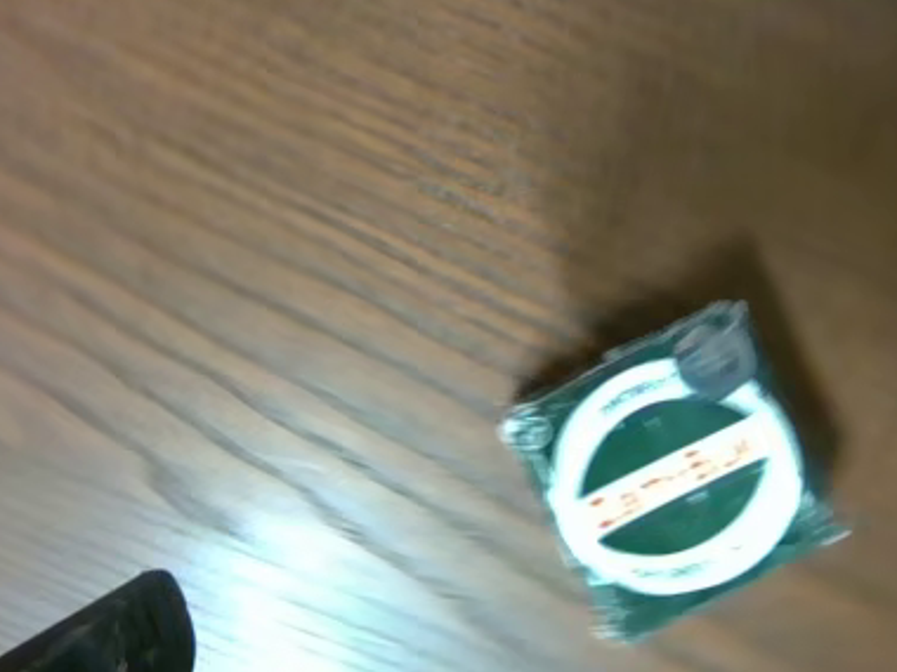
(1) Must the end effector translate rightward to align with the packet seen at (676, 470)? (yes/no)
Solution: yes
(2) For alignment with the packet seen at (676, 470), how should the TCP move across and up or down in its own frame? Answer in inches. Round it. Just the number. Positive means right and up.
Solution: (1, -1)
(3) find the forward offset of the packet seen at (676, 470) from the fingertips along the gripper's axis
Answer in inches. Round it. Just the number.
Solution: 3
